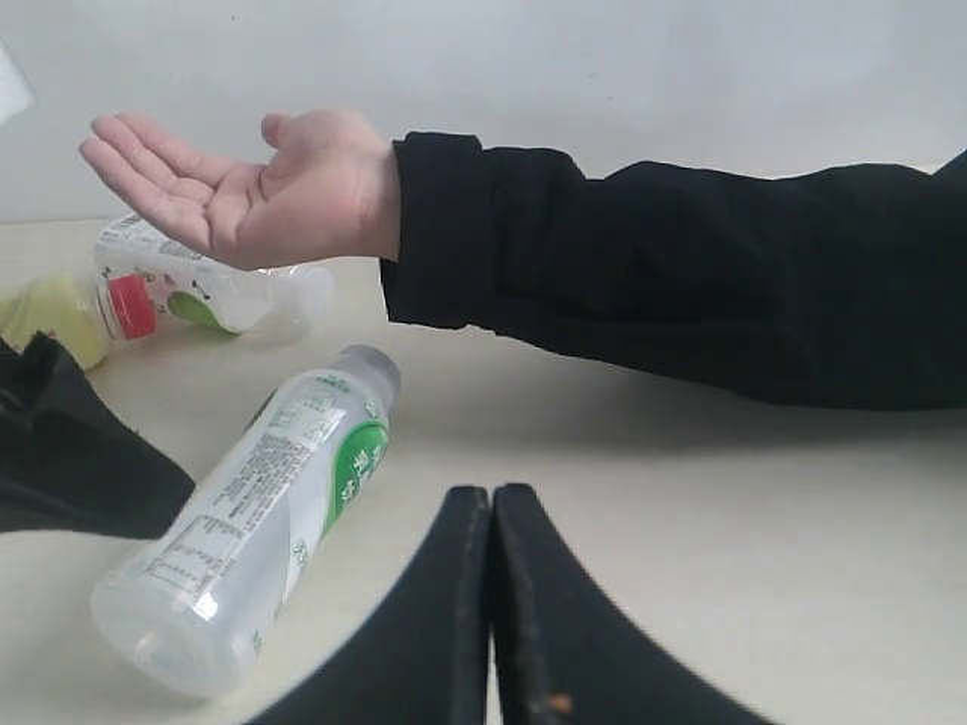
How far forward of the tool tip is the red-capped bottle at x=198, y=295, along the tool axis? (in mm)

About 339 mm along the axis.

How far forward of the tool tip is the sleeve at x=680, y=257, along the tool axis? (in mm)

About 196 mm along the axis.

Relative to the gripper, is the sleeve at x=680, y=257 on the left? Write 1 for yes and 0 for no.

0

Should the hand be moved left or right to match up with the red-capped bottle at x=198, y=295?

Left, I think.

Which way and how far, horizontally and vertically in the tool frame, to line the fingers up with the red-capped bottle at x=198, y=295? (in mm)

Move the gripper 171 mm to the left and 64 mm down.

